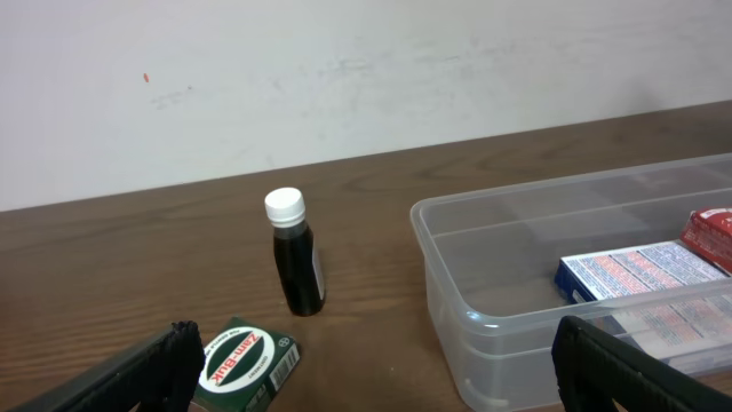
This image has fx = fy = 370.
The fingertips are 18.4 centimetres off the table.
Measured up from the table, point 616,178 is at 9.7 centimetres.
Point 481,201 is 9.5 centimetres above the table.
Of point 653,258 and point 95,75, point 653,258 is lower.
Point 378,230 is 0.0 centimetres above the table.
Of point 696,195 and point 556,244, point 696,195 is higher.
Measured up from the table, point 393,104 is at 8.1 centimetres.
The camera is 26.4 centimetres above the table.
